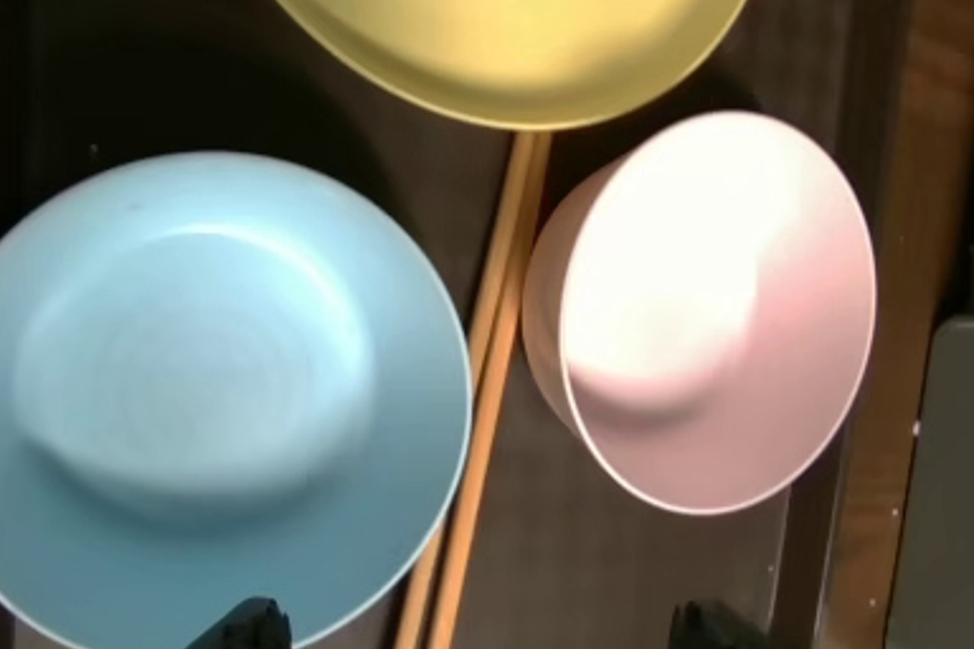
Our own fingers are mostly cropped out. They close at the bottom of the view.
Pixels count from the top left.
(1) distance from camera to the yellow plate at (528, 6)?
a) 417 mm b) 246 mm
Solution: b
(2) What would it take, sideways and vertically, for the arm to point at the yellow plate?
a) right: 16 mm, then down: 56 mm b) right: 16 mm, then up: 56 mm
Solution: b
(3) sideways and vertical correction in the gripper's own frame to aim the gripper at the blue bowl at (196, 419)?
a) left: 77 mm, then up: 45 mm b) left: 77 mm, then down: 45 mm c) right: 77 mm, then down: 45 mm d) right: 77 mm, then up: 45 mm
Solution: b
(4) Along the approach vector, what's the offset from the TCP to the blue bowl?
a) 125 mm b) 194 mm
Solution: a
